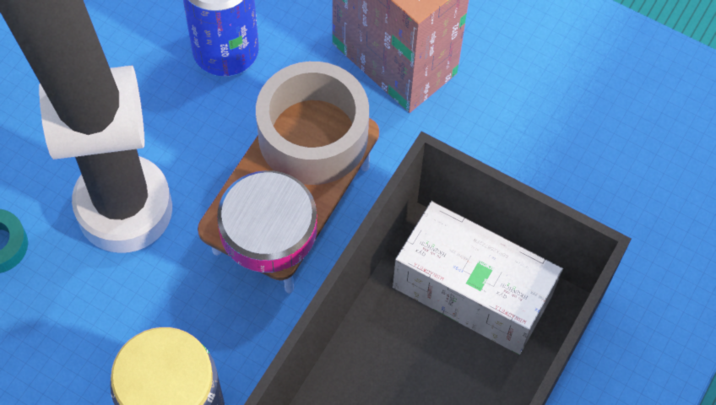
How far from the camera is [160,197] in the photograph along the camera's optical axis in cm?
119.8

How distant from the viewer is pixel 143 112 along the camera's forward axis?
1276 mm

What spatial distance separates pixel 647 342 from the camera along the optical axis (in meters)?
1.18

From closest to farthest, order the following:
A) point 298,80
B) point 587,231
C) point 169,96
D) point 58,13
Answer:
point 58,13 → point 587,231 → point 298,80 → point 169,96

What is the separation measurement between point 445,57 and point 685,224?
0.27m

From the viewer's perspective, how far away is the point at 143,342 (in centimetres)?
105.8

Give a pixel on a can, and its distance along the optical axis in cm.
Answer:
(267, 221), 111.9 cm

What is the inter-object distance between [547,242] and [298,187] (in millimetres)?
225

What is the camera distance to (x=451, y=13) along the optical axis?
3.868 ft

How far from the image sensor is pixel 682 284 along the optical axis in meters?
1.21

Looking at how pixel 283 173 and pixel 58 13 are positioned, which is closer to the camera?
pixel 58 13

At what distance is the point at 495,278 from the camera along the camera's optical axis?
113.2 centimetres

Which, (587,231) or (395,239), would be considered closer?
(587,231)

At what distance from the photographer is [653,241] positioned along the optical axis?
1.22 meters

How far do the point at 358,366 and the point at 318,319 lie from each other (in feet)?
0.32

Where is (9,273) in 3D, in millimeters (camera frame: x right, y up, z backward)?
(-317, -65, -1200)

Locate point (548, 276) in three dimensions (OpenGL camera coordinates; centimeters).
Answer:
(16.4, -6.4, -113.3)

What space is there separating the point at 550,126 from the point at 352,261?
292 millimetres
